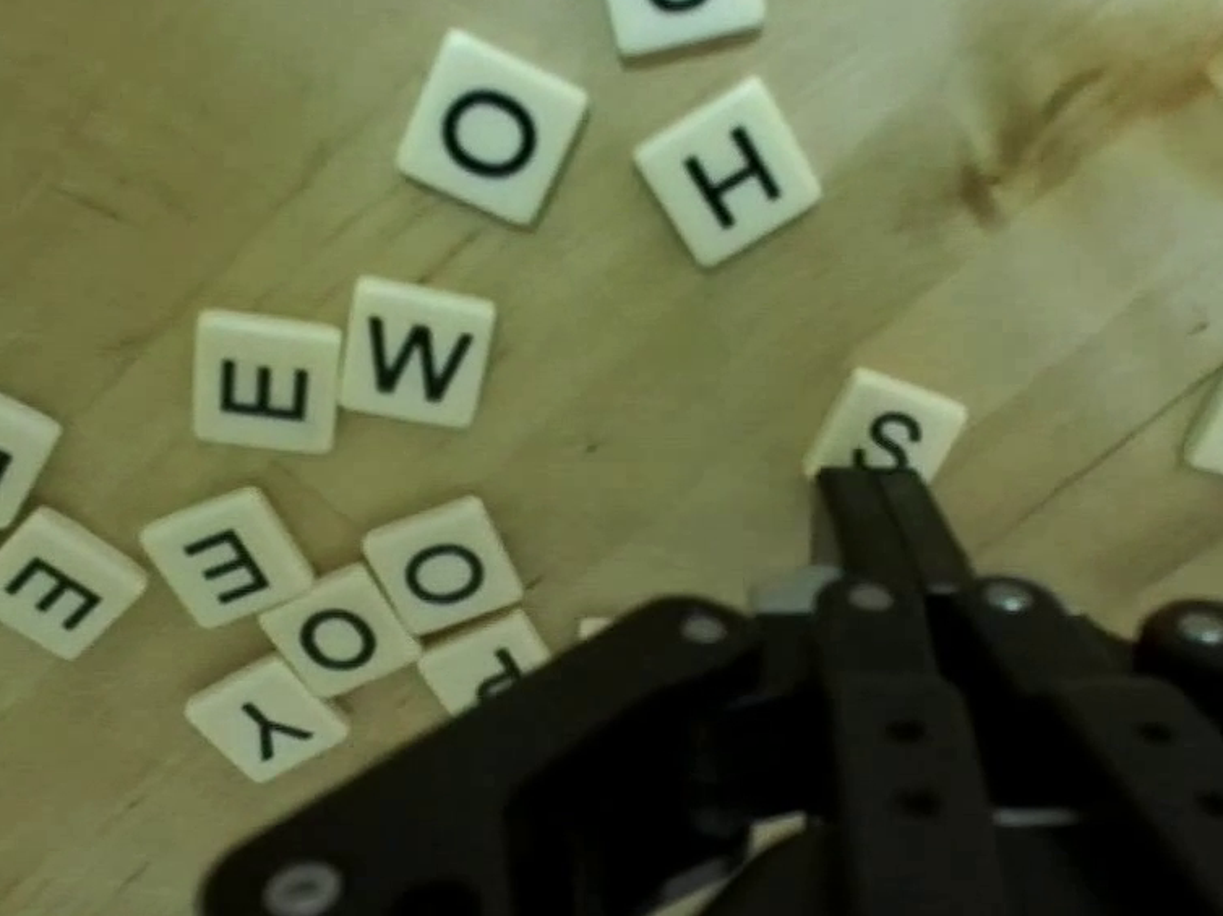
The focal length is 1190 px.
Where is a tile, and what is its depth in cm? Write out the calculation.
Location: (722, 161)
Opposite edges: (665, 213), (794, 134)
Size in the image = √((794 - 665)² + (213 - 134)²) = 151 px
Physical size ≈ 1.9 cm
Distance = focal length × physical size / size in the image = 1190 × 1.9 / 151 = 15.0 cm
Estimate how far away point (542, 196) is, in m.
0.151
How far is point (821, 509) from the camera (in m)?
0.160
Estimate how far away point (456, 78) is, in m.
0.143
